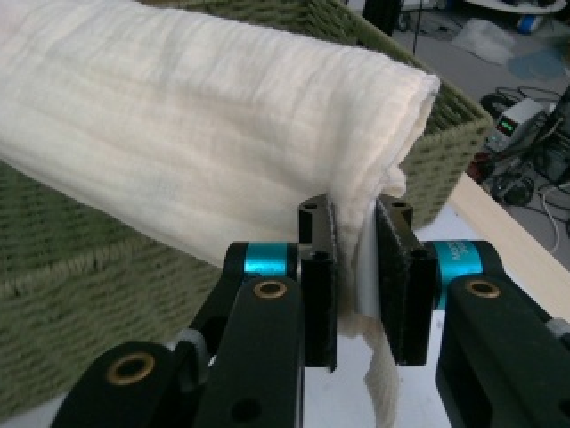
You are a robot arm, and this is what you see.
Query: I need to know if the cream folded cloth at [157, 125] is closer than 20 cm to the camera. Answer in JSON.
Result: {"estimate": true}
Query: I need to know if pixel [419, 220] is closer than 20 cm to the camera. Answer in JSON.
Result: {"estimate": false}
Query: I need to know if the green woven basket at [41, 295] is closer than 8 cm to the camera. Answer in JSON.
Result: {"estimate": false}
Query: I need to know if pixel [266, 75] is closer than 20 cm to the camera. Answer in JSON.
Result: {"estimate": true}
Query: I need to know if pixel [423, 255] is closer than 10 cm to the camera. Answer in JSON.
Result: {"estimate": true}
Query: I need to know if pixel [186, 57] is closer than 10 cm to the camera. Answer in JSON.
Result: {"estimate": false}
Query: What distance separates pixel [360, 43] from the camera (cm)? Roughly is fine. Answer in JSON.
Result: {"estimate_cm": 37}
